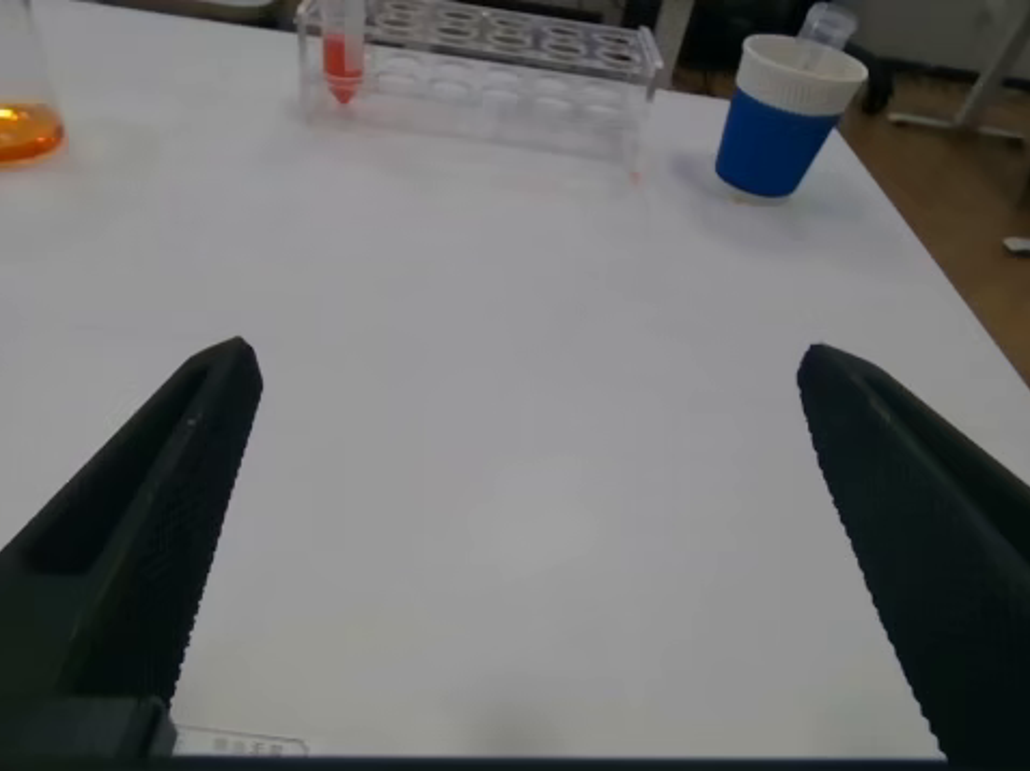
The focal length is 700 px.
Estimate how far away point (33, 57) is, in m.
0.395
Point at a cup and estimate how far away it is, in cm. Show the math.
Position in the image: (800, 78)
Endpoints: (771, 198), (810, 41)
Apparent size = sqrt((810 - 771)^2 + (198 - 41)^2) = 162 px
Actual size: about 10.3 cm
Distance = focal length * actual size / apparent size = 700 * 10.3 / 162 = 44.5 cm
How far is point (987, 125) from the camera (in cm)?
283.4
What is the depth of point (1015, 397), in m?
0.368
